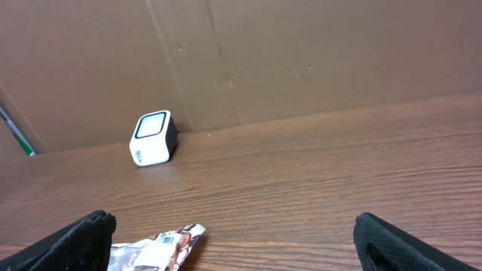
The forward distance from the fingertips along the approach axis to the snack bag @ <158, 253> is 0.131 meters.
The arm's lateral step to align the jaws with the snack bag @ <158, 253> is 0.096 meters to the left.
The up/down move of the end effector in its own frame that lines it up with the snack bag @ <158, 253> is 0.177 meters down.
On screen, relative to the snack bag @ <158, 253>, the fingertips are higher.
